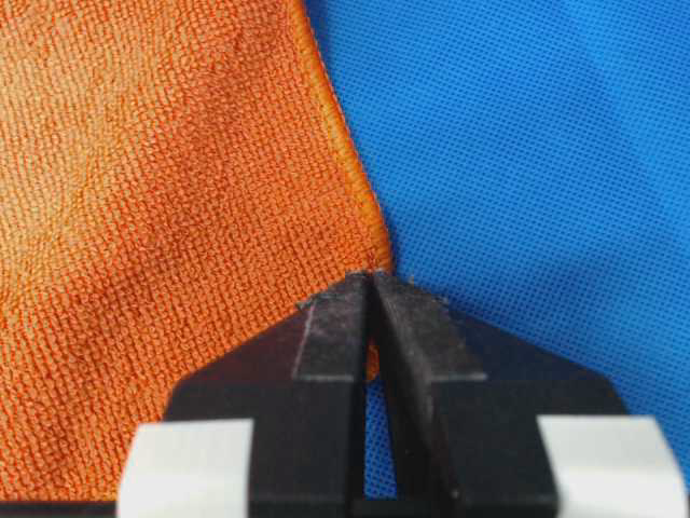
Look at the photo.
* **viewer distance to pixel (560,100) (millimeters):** 159
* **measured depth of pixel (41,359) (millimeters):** 164
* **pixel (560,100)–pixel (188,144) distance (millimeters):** 88
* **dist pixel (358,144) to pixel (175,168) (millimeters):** 45
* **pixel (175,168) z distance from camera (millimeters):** 169
